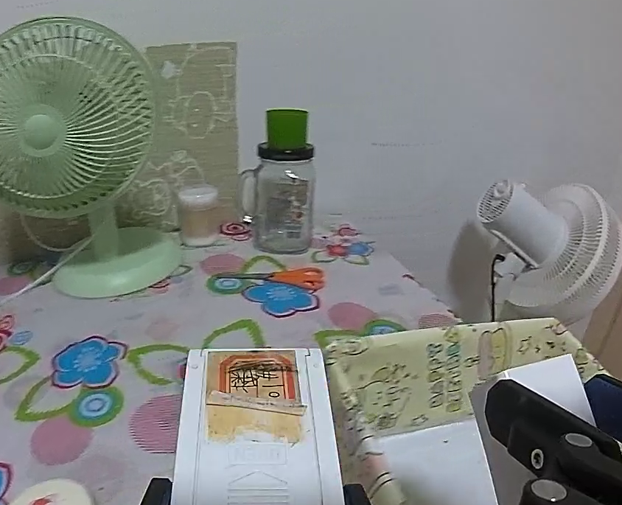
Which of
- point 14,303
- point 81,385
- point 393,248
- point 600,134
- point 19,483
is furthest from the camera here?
point 600,134

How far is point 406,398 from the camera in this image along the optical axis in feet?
0.946

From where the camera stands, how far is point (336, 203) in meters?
0.762

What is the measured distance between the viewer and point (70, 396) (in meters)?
0.334

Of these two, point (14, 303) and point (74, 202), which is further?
point (14, 303)

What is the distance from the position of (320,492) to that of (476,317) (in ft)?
3.244

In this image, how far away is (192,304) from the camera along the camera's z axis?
1.565 ft

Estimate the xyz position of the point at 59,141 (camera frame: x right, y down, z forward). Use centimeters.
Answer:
(-22.2, -11.6, 36.6)

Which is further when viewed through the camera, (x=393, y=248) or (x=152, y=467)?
(x=393, y=248)

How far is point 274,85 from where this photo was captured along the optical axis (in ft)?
2.117

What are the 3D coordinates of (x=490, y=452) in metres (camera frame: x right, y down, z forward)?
(0.061, 0.061, 0.131)

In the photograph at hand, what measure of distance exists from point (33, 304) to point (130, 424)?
0.842 feet

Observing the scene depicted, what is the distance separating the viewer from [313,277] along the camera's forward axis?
1.782 ft

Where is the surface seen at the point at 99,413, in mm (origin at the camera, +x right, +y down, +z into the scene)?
(-170, 124, 319)

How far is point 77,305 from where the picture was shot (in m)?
0.468

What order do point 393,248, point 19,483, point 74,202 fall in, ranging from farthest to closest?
point 393,248 > point 74,202 > point 19,483

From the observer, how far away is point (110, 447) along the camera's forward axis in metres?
0.289

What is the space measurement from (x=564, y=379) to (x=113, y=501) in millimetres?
274

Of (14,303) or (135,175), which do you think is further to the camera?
(14,303)

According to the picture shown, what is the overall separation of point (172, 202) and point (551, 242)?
62.3 centimetres

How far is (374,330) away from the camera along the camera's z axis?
1.476 feet

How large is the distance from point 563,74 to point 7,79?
0.967 metres

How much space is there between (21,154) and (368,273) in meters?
0.413
